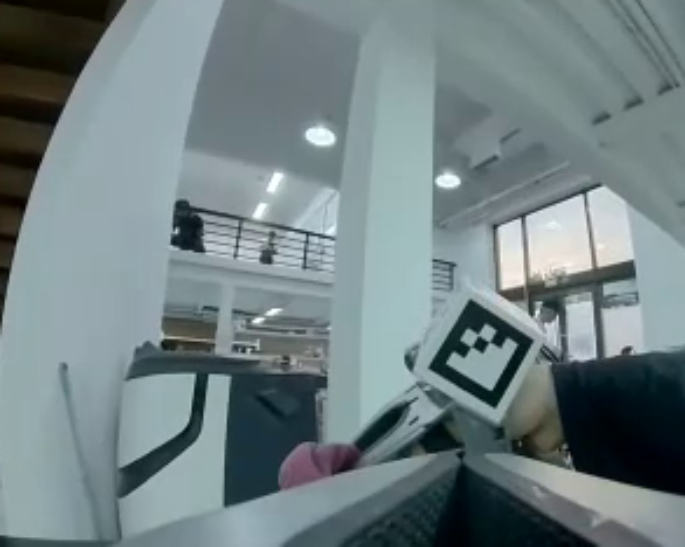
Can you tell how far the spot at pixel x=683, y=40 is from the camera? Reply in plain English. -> The distance between the camera and the spot at pixel x=683, y=40 comes out to 107.7cm.
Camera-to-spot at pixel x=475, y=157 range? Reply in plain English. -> The spot at pixel x=475, y=157 has a depth from the camera of 601.3cm.
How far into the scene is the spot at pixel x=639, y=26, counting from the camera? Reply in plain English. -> The spot at pixel x=639, y=26 lies at roughly 113.9cm from the camera.
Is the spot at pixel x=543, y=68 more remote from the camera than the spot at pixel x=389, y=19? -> yes
